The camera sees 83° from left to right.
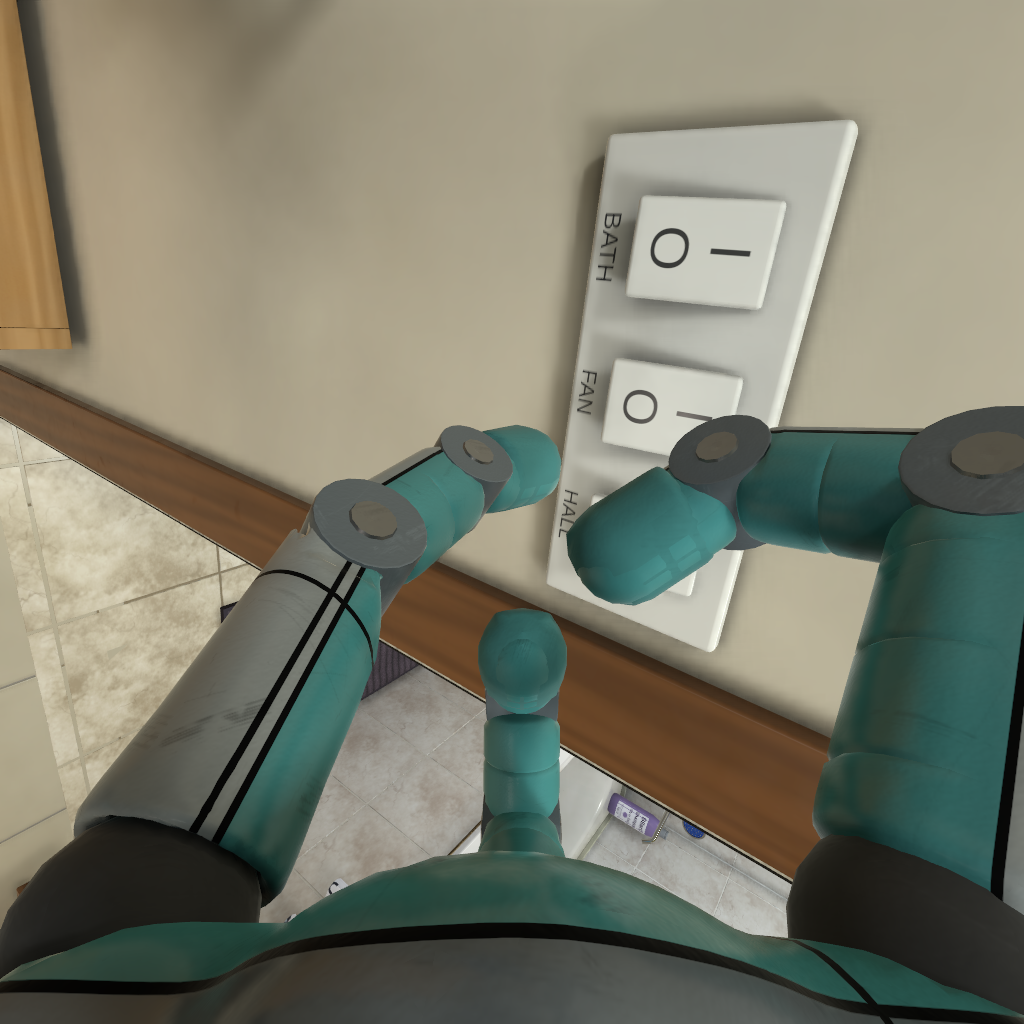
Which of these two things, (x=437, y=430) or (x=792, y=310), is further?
(x=437, y=430)

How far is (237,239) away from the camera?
1.316 ft

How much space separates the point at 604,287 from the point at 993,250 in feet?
0.423

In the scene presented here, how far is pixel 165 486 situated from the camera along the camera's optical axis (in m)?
0.532

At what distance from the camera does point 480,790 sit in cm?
156.8

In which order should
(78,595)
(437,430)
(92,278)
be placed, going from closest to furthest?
(437,430)
(92,278)
(78,595)

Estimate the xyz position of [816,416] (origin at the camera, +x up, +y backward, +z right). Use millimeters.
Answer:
(36, -216, 115)

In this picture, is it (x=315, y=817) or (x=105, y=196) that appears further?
(x=315, y=817)

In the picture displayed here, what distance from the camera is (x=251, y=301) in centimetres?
40.8

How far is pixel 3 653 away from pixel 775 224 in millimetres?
1340

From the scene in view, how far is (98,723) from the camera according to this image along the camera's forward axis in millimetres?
1193

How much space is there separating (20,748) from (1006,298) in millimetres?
1509

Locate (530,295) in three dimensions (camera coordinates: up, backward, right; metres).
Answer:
(0.105, -0.276, 0.009)

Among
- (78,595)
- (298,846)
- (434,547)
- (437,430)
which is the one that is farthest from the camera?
(78,595)

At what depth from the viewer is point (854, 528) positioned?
7.4cm

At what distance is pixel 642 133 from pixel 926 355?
5.21 inches

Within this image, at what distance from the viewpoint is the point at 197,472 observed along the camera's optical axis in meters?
0.489

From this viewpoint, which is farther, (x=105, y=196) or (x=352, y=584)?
(x=105, y=196)

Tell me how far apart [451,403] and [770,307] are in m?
0.171

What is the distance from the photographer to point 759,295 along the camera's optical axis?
0.207 metres

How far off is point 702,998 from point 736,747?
0.854ft

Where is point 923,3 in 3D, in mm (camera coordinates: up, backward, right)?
(155, -174, 125)

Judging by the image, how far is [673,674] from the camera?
0.886ft
